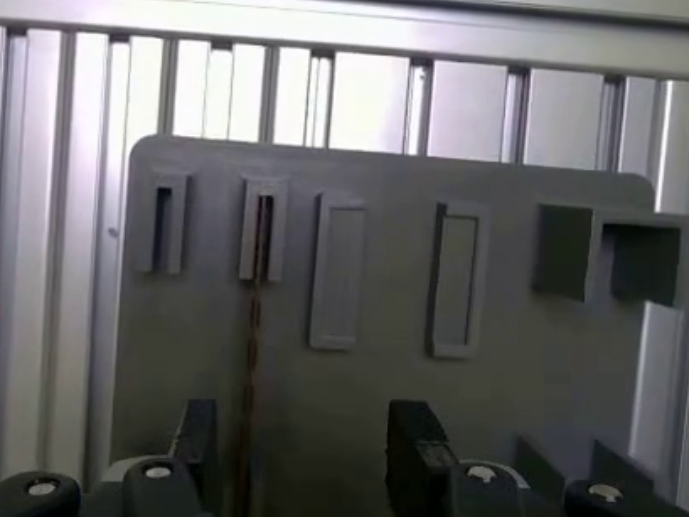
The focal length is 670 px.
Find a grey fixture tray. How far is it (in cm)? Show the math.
Location: (477, 290)
Edges: (116, 356), (632, 398)
Size in pixels = √((632 − 116)² + (398 − 356)²) = 518 px
Real size ≈ 20.6 cm
Depth = focal length × real size / size in pixels = 670 × 20.6 / 518 = 26.6 cm
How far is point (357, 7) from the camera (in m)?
0.262
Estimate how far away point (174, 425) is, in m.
0.257
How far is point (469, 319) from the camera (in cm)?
25.2
